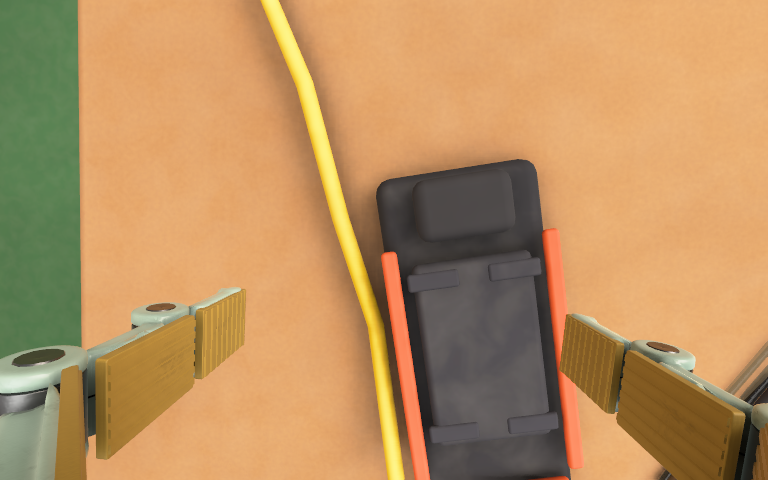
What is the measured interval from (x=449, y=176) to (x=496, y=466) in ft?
0.916

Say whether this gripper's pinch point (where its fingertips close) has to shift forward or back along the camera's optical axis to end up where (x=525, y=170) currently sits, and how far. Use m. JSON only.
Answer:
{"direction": "forward", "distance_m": 0.114}

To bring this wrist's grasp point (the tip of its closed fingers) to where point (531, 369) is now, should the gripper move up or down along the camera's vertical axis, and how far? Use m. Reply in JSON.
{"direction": "down", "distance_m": 0.064}

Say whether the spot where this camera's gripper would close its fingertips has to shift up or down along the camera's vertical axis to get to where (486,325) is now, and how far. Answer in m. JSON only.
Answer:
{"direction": "down", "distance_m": 0.025}

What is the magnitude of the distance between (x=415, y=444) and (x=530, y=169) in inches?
10.57

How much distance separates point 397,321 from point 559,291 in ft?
0.465

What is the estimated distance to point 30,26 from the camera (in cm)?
104.8

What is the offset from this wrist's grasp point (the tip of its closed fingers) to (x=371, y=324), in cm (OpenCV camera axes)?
(-2.2, 3.0, 13.3)

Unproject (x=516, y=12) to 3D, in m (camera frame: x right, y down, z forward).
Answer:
(0.124, -0.212, 0.323)

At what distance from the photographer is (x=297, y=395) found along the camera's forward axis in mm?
365

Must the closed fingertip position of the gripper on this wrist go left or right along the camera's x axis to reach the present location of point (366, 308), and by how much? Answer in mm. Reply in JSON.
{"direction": "left", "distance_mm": 27}

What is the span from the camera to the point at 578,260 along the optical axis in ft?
1.122

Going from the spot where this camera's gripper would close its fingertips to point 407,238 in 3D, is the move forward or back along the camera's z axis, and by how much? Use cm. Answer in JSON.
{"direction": "forward", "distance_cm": 12.2}

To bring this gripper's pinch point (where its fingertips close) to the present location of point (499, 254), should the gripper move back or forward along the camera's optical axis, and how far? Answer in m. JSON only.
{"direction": "forward", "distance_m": 0.106}

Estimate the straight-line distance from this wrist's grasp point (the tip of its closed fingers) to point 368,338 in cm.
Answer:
17.3

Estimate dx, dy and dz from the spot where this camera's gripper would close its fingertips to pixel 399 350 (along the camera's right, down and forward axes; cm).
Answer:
(0.4, 4.8, 11.3)

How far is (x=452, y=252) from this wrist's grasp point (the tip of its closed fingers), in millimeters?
138

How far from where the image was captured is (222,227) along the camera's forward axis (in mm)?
351

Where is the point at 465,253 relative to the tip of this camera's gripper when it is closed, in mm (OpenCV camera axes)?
(64, -37, 122)

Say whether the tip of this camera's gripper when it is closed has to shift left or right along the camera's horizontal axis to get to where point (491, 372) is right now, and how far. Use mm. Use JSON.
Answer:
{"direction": "right", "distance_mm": 85}
